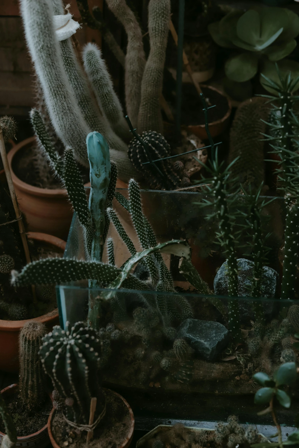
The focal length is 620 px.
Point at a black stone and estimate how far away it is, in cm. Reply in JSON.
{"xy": [204, 336], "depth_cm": 92.1}
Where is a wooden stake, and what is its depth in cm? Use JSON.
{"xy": [184, 59], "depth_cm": 134.8}
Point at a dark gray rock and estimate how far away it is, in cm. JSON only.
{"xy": [246, 287], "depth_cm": 98.7}
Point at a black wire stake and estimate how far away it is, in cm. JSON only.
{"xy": [207, 126], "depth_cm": 109.7}
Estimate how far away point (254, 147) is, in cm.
124.4
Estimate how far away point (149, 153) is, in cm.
113.6
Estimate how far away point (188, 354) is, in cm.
91.0
